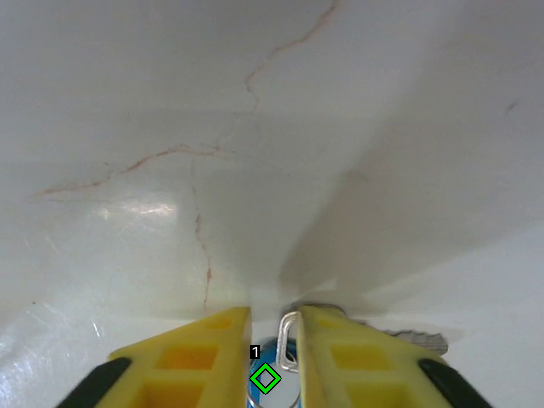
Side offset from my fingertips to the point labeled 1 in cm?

0.3 cm left.

